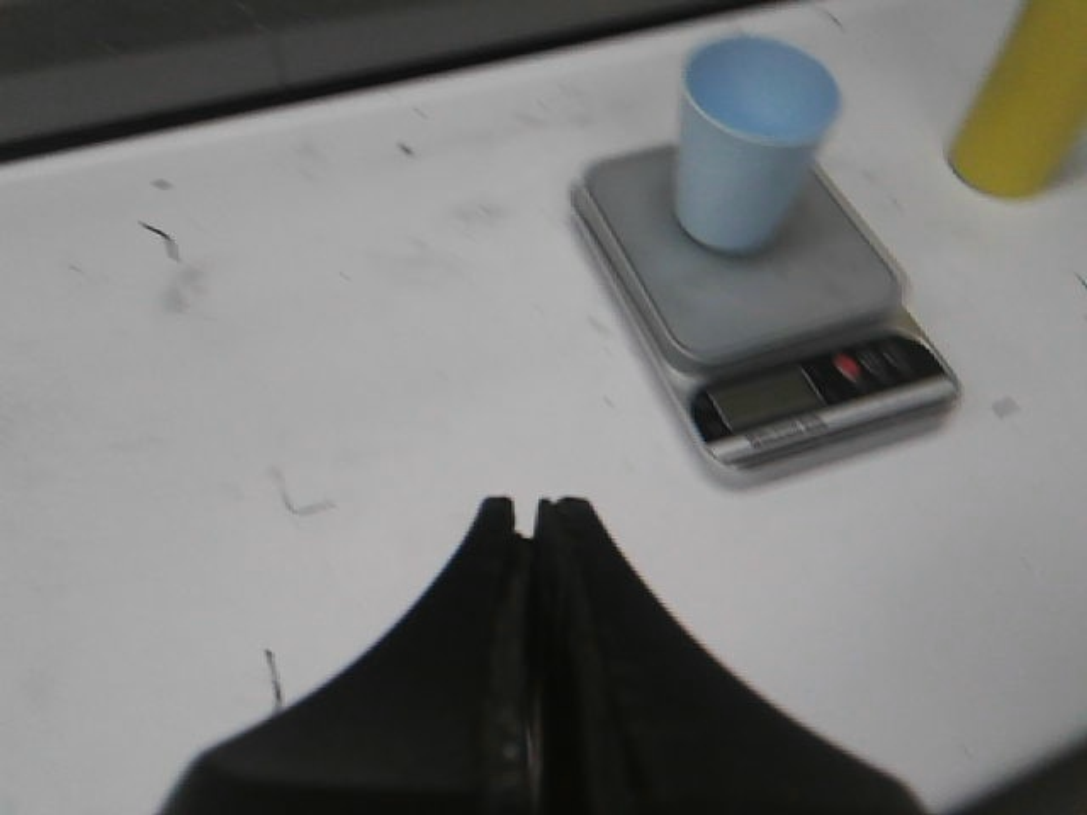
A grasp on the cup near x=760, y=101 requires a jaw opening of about 67 mm.
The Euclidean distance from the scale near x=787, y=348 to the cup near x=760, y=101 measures 127 mm.
